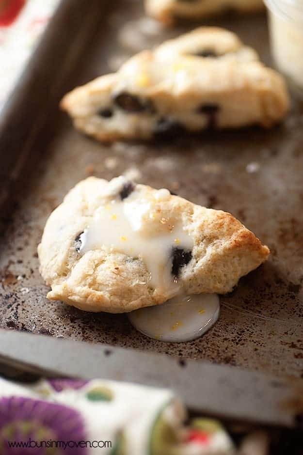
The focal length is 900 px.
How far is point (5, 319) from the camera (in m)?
0.40
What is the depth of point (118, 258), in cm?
38.6
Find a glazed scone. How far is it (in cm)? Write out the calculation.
Location: (140, 248)
Edge pixels: (39, 246), (268, 250)
Size in the image = sqrt((268 - 39)^2 + (250 - 246)^2) = 229 px
Actual size ≈ 10.0 cm
Distance from the camera = focal length * actual size / size in the image = 900 * 10.0 / 229 = 39.3 cm
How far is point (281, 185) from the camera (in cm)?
44.6
